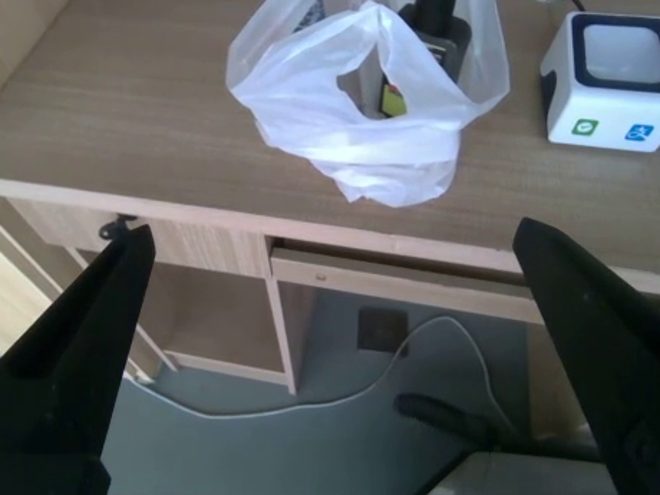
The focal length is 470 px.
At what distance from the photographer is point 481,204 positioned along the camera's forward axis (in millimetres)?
426

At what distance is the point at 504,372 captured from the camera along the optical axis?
1.062m

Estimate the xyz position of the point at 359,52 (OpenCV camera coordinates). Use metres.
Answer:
(0.018, -0.127, 0.312)

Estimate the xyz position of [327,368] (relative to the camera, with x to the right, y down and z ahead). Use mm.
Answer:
(-8, 275, 1053)

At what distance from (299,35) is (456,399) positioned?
893 mm

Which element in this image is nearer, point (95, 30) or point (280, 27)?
point (280, 27)

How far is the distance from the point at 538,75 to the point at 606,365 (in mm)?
502

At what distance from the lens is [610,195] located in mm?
437

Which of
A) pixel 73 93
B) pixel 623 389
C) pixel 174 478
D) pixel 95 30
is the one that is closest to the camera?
pixel 623 389

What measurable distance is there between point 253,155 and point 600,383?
386 mm

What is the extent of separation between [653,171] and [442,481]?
0.700 m

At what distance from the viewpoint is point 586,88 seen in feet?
1.396

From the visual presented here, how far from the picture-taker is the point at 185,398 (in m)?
1.005

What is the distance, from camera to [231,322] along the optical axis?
0.981 metres

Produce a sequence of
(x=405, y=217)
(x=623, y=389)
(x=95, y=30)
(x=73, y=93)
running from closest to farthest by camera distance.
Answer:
(x=623, y=389)
(x=405, y=217)
(x=73, y=93)
(x=95, y=30)

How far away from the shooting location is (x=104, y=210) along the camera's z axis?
0.430m

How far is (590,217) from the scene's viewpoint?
42.3cm

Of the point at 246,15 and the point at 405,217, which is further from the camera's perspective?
the point at 246,15

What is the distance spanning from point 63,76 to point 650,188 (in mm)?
601

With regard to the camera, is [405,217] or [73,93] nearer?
[405,217]

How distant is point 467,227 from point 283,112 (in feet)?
0.601

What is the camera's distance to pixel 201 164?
436 mm

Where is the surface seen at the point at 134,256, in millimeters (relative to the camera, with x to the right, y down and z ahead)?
(-49, 2, 112)
